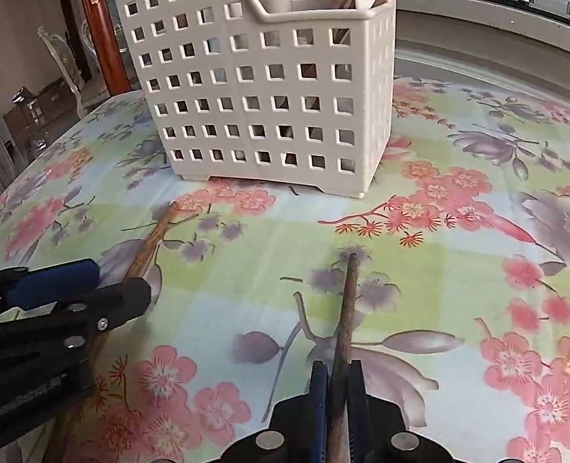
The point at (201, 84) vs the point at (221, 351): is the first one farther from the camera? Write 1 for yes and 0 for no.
1
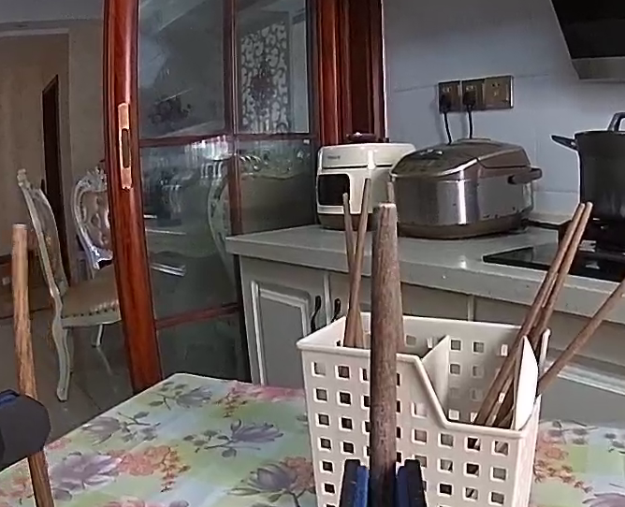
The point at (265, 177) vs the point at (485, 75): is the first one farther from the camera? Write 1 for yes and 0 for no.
1
